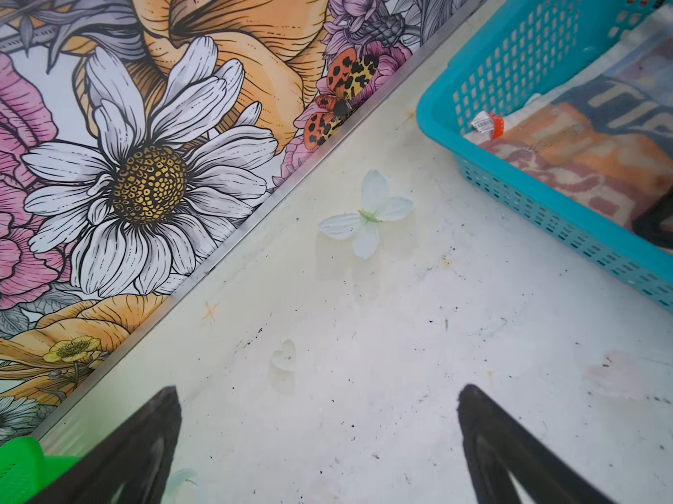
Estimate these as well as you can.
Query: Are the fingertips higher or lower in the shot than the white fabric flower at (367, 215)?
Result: lower
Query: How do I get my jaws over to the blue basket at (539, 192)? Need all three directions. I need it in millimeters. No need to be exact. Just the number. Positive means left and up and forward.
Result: [-150, +30, +122]
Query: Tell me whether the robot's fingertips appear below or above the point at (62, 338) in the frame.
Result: below
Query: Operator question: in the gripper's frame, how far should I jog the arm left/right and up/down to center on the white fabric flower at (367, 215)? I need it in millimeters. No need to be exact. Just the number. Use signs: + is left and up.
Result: [-63, -43]
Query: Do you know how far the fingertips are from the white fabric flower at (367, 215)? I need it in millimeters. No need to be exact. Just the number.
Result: 281
